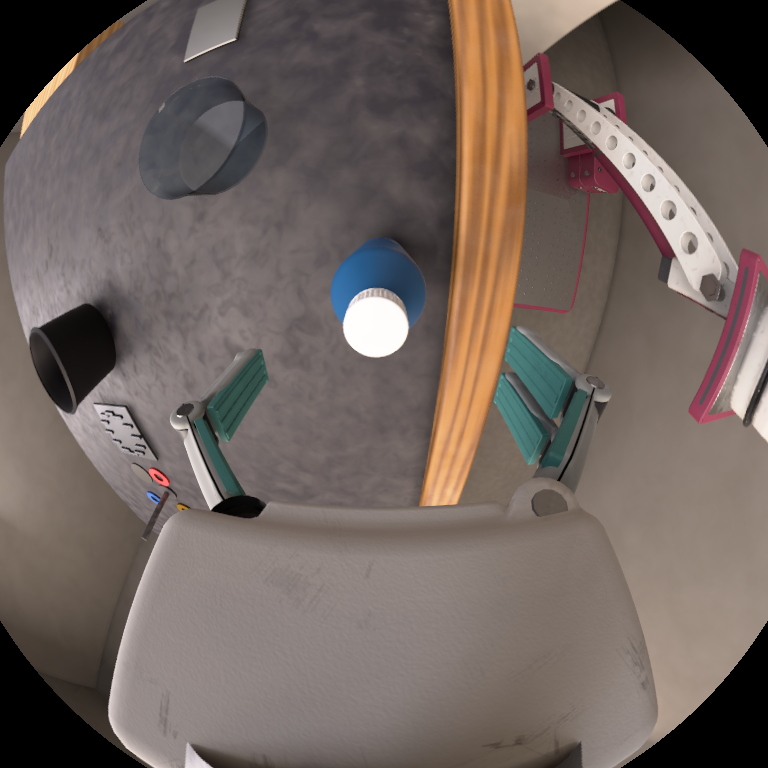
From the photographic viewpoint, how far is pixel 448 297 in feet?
1.08

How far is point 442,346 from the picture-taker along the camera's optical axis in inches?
14.42

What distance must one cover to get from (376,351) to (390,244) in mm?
110

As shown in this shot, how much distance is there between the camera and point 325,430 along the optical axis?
0.45 metres

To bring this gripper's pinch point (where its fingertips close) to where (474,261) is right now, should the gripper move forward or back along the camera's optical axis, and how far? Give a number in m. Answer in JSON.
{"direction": "forward", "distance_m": 0.139}

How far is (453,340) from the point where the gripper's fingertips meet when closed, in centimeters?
21.7

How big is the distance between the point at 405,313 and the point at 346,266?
6.1cm

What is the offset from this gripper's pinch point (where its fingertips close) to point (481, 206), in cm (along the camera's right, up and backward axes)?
(10.4, 17.9, -10.4)

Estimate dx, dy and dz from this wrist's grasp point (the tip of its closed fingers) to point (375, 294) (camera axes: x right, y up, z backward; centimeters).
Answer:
(-0.4, 3.0, 1.5)

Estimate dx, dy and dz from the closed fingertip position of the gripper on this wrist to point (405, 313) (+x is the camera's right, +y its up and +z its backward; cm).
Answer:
(1.0, 2.2, 1.1)

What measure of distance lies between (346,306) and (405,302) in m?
0.03

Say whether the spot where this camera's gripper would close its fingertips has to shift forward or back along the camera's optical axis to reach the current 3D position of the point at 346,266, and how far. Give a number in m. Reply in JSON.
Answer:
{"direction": "forward", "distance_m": 0.023}

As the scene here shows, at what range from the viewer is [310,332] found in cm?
35.5

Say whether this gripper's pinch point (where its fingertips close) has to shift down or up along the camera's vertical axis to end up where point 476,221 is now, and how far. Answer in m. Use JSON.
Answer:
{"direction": "up", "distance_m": 0.164}

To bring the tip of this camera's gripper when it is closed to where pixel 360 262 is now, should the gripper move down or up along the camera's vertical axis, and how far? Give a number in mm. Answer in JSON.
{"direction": "up", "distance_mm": 61}

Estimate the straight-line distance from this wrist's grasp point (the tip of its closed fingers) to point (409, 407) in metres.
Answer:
0.30

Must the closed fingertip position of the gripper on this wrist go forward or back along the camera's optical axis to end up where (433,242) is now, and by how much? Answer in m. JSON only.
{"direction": "forward", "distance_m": 0.160}

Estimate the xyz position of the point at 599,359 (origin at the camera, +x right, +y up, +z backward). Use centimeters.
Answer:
(118.9, 13.5, -116.8)

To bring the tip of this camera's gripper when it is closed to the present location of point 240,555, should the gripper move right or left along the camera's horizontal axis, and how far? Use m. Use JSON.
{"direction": "left", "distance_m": 0.021}

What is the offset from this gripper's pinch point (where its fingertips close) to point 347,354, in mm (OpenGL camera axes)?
(-51, 31, -243)
